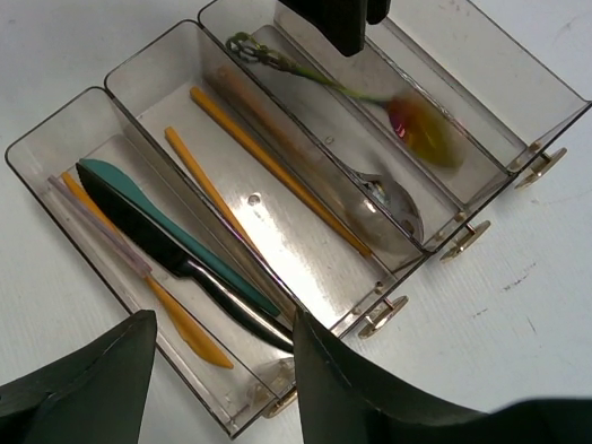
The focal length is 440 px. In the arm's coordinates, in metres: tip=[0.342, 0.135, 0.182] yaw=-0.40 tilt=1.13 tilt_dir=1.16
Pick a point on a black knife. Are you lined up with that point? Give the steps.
Black knife: pixel (208, 284)
Going straight down, the gripper lands at: (225, 353)
Gap right in the image ≈ -0.012 m
Gap up in the image ≈ 0.049 m
Image right, in the arm's axes = (cos(yaw), sin(yaw)) = (cos(-0.40), sin(-0.40)) = (0.921, -0.389)
Image up, in the arm's axes = (-sin(yaw), cos(yaw)) = (0.389, 0.921)
Move = gap right × image right + gap up × image up = -0.012 × (0.921, -0.389) + 0.049 × (0.389, 0.921) = (0.008, 0.050) m
Goal = tip + move = (0.342, 0.135) + (0.008, 0.050) = (0.350, 0.185) m
Distance to move = √(0.008² + 0.050²) = 0.051 m
Lined up (within 0.02 m)? 0.051 ≥ 0.02, so no
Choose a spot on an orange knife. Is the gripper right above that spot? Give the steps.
Orange knife: pixel (180, 323)
Going straight down, the gripper lands at: (225, 353)
Gap right in the image ≈ -0.032 m
Gap up in the image ≈ 0.021 m
Image right, in the arm's axes = (cos(yaw), sin(yaw)) = (cos(-0.40), sin(-0.40)) = (0.921, -0.389)
Image up, in the arm's axes = (-sin(yaw), cos(yaw)) = (0.389, 0.921)
Move = gap right × image right + gap up × image up = -0.032 × (0.921, -0.389) + 0.021 × (0.389, 0.921) = (-0.021, 0.032) m
Goal = tip + move = (0.342, 0.135) + (-0.021, 0.032) = (0.321, 0.167) m
Distance to move = √((-0.021)² + 0.032²) = 0.038 m
Lined up (within 0.02 m)? 0.038 ≥ 0.02, so no
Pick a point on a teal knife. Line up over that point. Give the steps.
Teal knife: pixel (175, 229)
Going straight down, the gripper lands at: (225, 353)
Gap right in the image ≈ -0.037 m
Gap up in the image ≈ 0.088 m
Image right, in the arm's axes = (cos(yaw), sin(yaw)) = (cos(-0.40), sin(-0.40)) = (0.921, -0.389)
Image up, in the arm's axes = (-sin(yaw), cos(yaw)) = (0.389, 0.921)
Move = gap right × image right + gap up × image up = -0.037 × (0.921, -0.389) + 0.088 × (0.389, 0.921) = (0.000, 0.095) m
Goal = tip + move = (0.342, 0.135) + (0.000, 0.095) = (0.342, 0.230) m
Distance to move = √(0.000² + 0.095²) = 0.095 m
Lined up to begin with (within 0.02 m)? 0.095 ≥ 0.02, so no
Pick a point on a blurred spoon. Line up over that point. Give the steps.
Blurred spoon: pixel (411, 113)
Going straight down, the gripper lands at: (225, 353)
Gap right in the image ≈ 0.129 m
Gap up in the image ≈ 0.167 m
Image right, in the arm's axes = (cos(yaw), sin(yaw)) = (cos(-0.40), sin(-0.40)) = (0.921, -0.389)
Image up, in the arm's axes = (-sin(yaw), cos(yaw)) = (0.389, 0.921)
Move = gap right × image right + gap up × image up = 0.129 × (0.921, -0.389) + 0.167 × (0.389, 0.921) = (0.184, 0.104) m
Goal = tip + move = (0.342, 0.135) + (0.184, 0.104) = (0.526, 0.239) m
Distance to move = √(0.184² + 0.104²) = 0.211 m
Lined up to begin with (within 0.02 m)? 0.211 ≥ 0.02, so no
